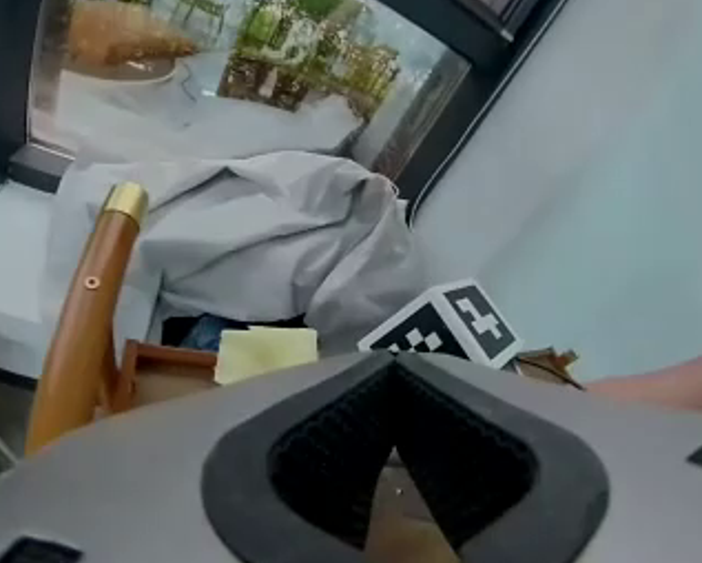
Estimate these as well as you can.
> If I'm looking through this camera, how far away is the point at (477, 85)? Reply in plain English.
It's 584 mm away.
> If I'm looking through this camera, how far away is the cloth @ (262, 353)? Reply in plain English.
It's 311 mm away.
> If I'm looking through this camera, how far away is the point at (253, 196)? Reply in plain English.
It's 591 mm away.
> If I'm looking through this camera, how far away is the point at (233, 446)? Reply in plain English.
It's 66 mm away.
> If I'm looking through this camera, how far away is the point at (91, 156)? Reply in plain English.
It's 607 mm away.
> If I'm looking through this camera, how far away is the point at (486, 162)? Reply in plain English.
It's 598 mm away.
